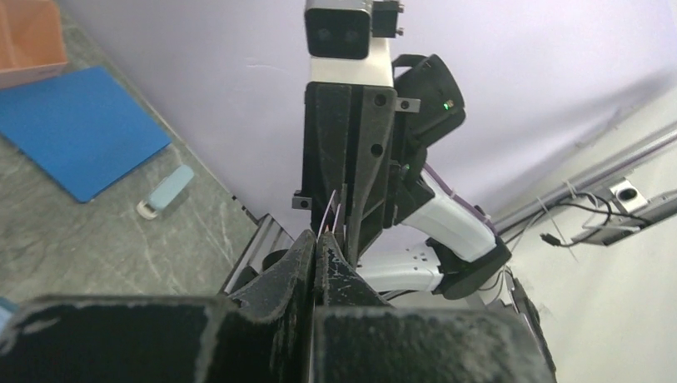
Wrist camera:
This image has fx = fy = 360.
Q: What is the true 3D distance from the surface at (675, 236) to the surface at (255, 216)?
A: ~1084 millimeters
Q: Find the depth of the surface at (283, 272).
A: ~96 millimeters
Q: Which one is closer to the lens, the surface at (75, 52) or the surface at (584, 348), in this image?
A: the surface at (75, 52)
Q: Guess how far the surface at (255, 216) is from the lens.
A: ~779 millimeters
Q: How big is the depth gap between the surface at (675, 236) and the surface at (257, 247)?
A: ~260 millimeters
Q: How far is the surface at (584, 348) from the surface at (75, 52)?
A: ~1490 millimeters
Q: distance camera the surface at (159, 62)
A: ~692 millimeters
